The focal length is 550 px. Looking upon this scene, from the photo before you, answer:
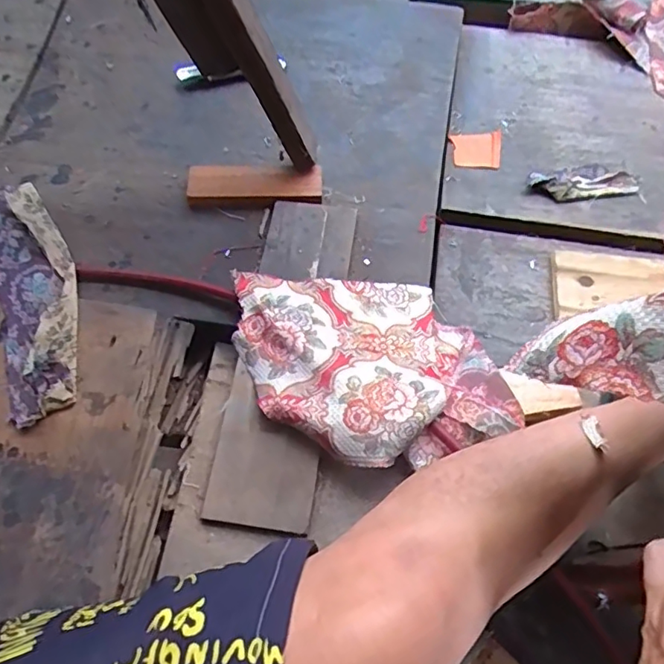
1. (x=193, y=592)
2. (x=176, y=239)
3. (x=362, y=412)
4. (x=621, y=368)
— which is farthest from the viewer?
(x=176, y=239)

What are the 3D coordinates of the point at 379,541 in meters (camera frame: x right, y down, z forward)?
(0.029, 0.127, 0.335)

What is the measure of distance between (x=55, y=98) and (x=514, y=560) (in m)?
0.897

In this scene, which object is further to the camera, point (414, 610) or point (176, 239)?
point (176, 239)

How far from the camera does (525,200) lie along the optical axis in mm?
739

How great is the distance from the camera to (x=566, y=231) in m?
0.720

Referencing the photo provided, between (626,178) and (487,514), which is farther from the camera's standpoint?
(626,178)

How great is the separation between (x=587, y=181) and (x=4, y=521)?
0.796 m

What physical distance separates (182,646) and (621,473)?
0.333m

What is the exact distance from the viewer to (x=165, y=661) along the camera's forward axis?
0.305 meters

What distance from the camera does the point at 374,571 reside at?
31.2cm

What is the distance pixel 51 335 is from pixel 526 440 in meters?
0.498

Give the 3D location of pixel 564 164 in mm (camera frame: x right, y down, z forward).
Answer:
(326, -235, 772)

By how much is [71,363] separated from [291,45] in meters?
0.559

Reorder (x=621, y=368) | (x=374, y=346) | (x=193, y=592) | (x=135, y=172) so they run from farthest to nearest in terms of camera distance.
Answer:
1. (x=135, y=172)
2. (x=374, y=346)
3. (x=193, y=592)
4. (x=621, y=368)

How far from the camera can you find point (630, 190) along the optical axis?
2.439 feet

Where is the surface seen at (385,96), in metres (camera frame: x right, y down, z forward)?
(0.077, -0.341, 0.797)

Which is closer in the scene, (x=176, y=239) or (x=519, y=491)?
(x=519, y=491)

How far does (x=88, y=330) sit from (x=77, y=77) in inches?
17.13

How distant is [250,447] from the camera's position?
56.7 centimetres

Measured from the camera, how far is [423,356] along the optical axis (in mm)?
614

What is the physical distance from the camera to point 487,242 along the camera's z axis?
0.716 metres

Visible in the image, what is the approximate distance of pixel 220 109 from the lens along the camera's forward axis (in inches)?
31.70
